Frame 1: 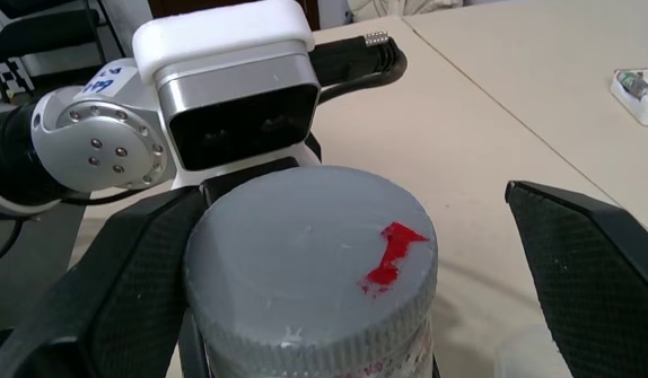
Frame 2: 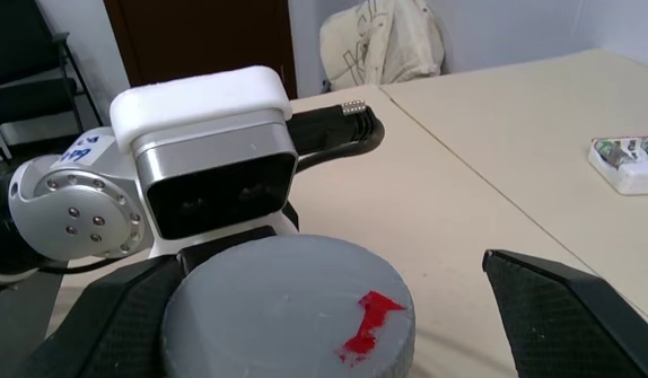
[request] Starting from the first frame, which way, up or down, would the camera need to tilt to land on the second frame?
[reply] up
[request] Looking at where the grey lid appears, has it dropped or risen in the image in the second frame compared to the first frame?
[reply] dropped
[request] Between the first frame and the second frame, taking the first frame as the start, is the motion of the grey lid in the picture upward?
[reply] no
